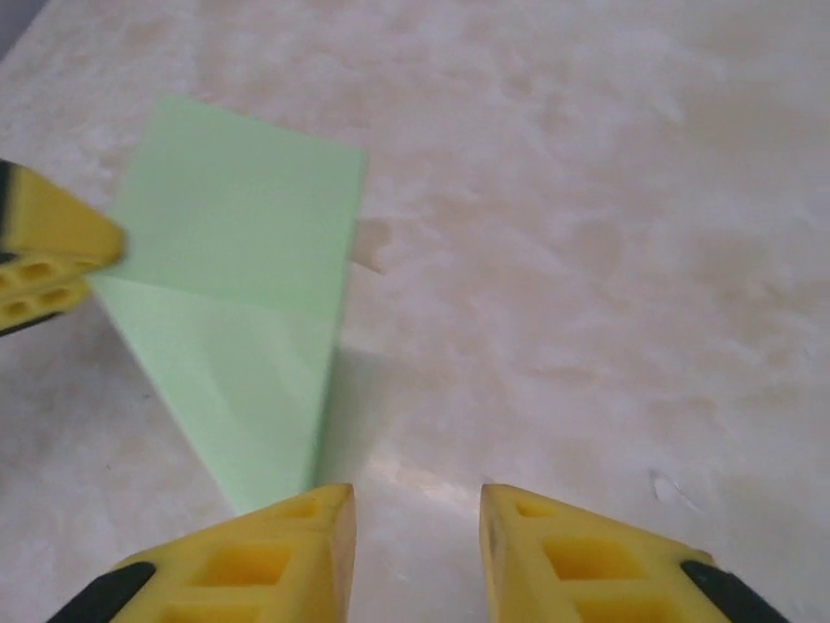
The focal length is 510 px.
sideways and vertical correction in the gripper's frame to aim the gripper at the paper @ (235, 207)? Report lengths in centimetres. To center the paper @ (235, 207) on the tool axis, the gripper moves 7.5 cm to the left and 2.2 cm up.
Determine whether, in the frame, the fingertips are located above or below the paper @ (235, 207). The fingertips appear below the paper @ (235, 207) in the frame.
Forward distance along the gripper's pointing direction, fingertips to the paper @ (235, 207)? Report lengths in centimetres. Counting only the direction the gripper points, the paper @ (235, 207) is ahead of the jaw tips by 14.2 cm.
